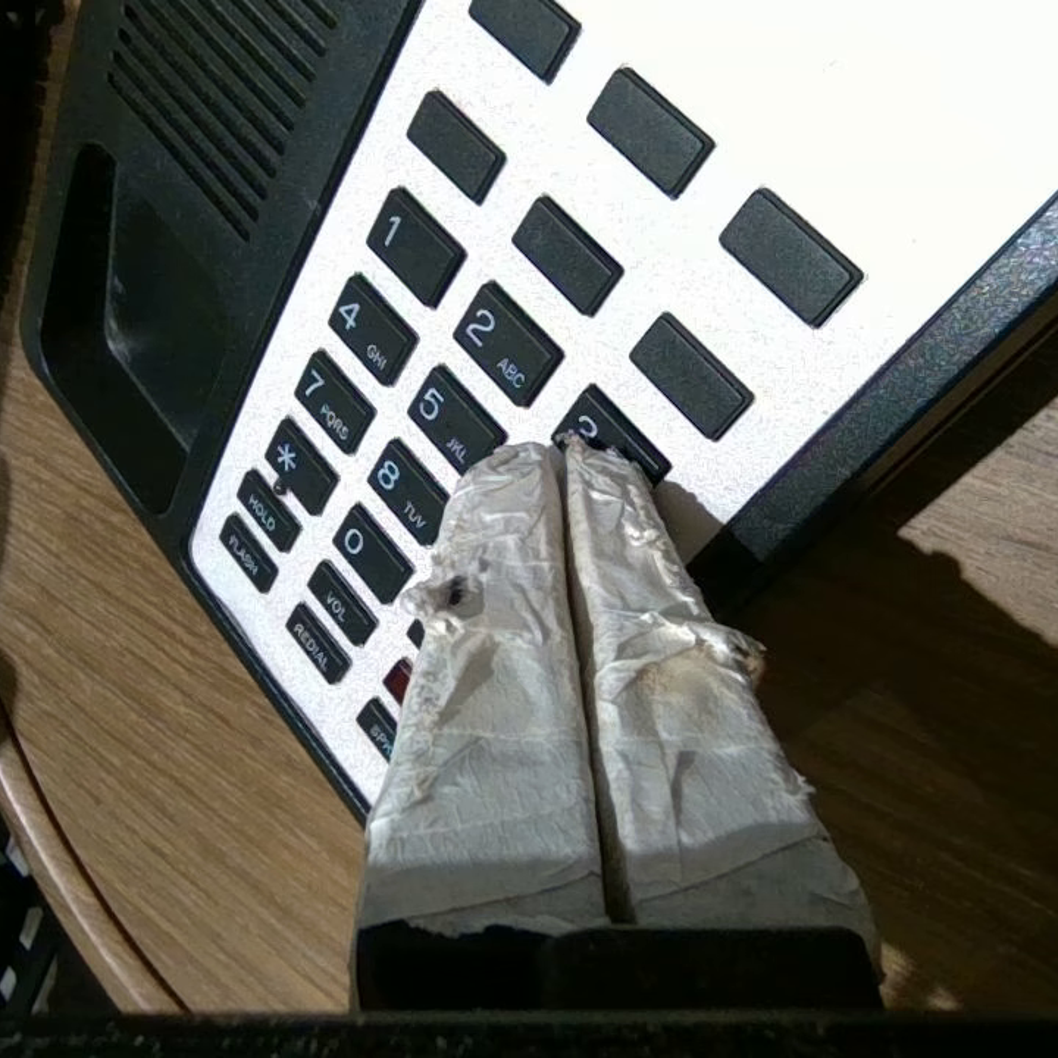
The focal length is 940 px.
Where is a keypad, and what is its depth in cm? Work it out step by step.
Location: (506, 343)
Endpoints: (468, 307), (544, 383)
Span in the image = sqrt((544 - 468)^2 + (383 - 307)^2) = 107 px
Physical span: about 1.5 cm
Depth = focal length * physical span / span in the image = 940 * 1.5 / 107 = 13.2 cm
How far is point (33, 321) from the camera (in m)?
0.200
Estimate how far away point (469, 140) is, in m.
0.119
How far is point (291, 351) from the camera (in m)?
0.146
